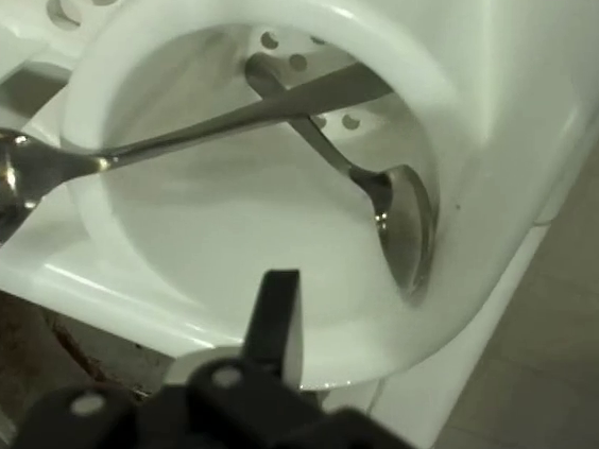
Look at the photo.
(1) distance from camera to point 85,290? (in mm) Digits only.
Solution: 237
(2) Point 260,51 or point 466,428, farther from camera?
Solution: point 466,428
(3) Tell which is farther away: point 76,375 or point 549,52.
Solution: point 76,375
(4) Camera-to-point 412,339 range? (in mm) Digits only.
Solution: 219
(5) Tell me the distance from the camera to point 280,127. (in mm) Digits only.
Solution: 305
